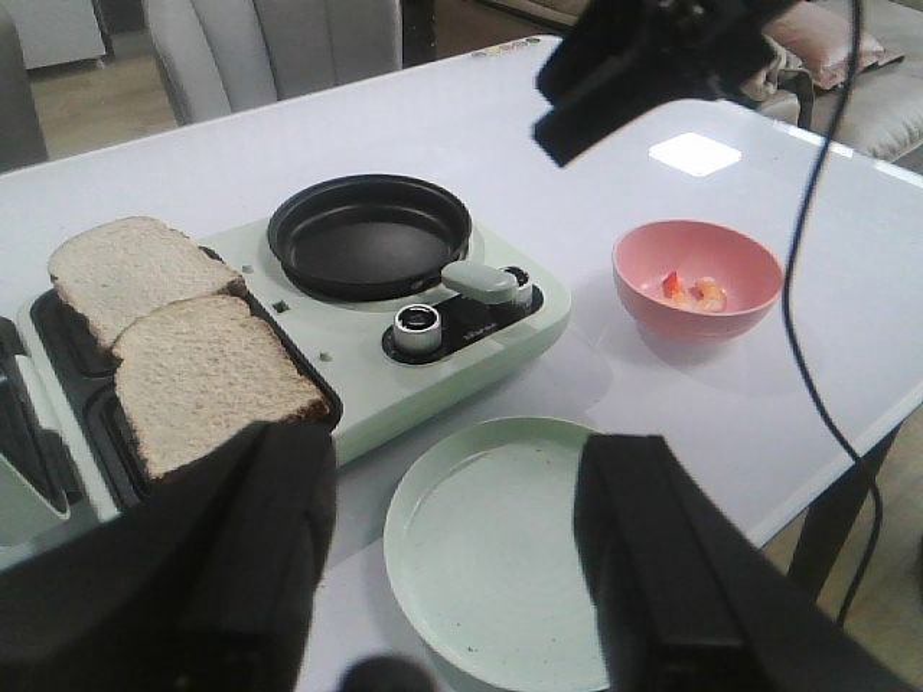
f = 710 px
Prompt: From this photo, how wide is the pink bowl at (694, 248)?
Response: Approximately 5.3 inches

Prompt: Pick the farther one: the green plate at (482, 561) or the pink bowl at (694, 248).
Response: The pink bowl

